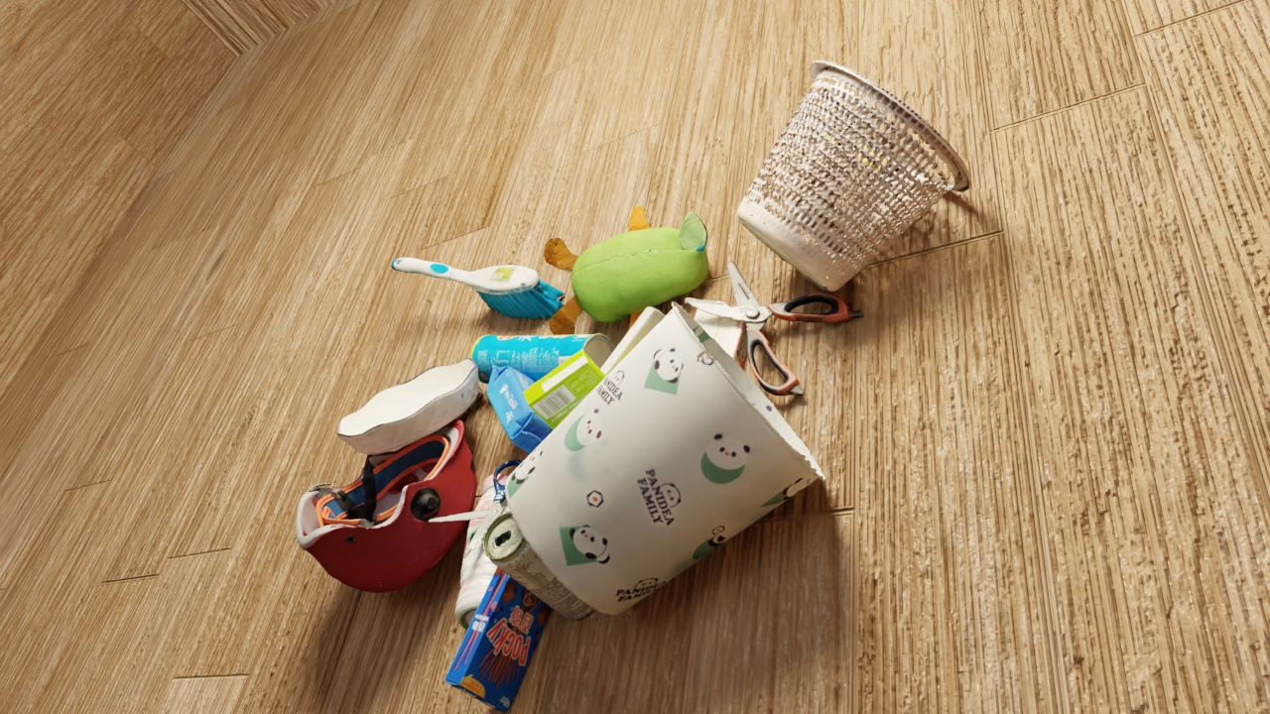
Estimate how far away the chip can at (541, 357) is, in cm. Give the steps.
Edges: (469, 356), (612, 349)
Physical size parallel to the image plane ≈ 19.4 cm
Size in pixels = √((612 − 469)² + (356 − 349)²) = 143 px
Focal length ≈ 910 px
Distance = focal length × physical size / size in pixels = 910 × 19.4 / 143 = 123.5 cm
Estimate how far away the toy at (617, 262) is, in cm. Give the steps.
Edges: (549, 322), (708, 261)
Physical size parallel to the image plane ≈ 23.0 cm
Size in pixels = √((708 − 549)² + (322 − 261)²) = 170 px
Distance = focal length × physical size / size in pixels = 910 × 23.0 / 170 = 123.1 cm
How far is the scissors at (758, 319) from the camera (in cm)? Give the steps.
Edges: (684, 299), (802, 384)
Physical size parallel to the image plane ≈ 17.1 cm
Size in pixels = √((802 − 684)² + (384 − 299)²) = 145 px
Distance = focal length × physical size / size in pixels = 910 × 17.1 / 145 = 107.3 cm
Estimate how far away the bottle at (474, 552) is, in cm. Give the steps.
Edges: (490, 476), (464, 628)
Physical size parallel to the image plane ≈ 18.2 cm
Size in pixels = √((490 − 464)² + (628 − 476)²) = 154 px
Distance = focal length × physical size / size in pixels = 910 × 18.2 / 154 = 107.5 cm
